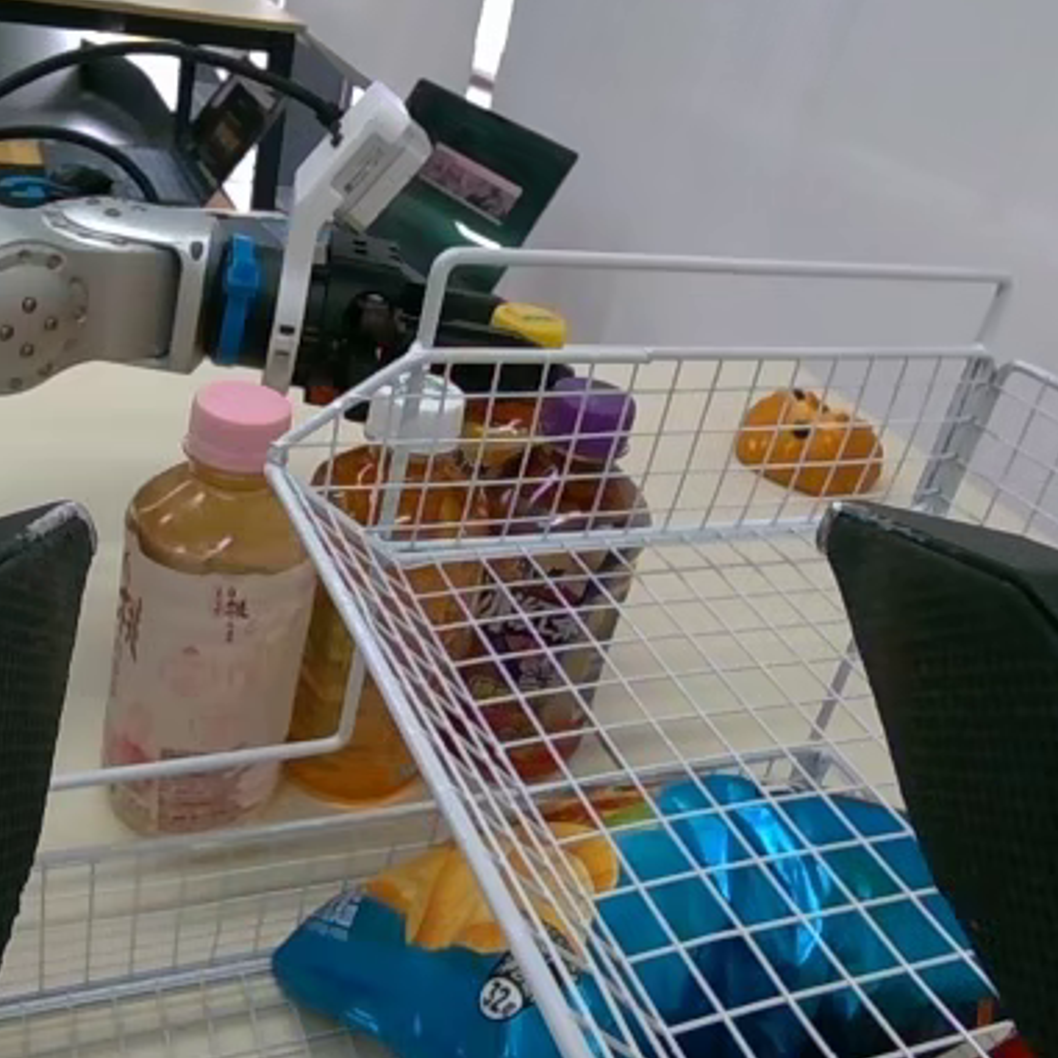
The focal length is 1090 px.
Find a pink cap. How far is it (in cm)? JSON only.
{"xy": [240, 417], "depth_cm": 31.9}
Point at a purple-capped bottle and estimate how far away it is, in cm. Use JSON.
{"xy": [553, 603], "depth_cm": 36.5}
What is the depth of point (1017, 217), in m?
0.795
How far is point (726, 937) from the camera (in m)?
0.248
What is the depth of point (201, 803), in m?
0.356
